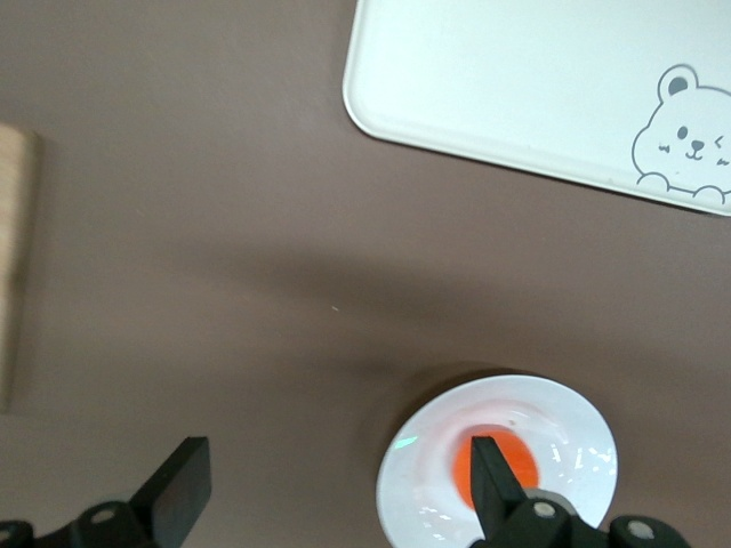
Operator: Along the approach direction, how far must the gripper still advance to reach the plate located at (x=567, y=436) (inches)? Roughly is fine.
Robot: about 10 inches
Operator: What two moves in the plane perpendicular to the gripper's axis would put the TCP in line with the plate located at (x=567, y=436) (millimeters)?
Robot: right 197 millimeters, down 108 millimeters
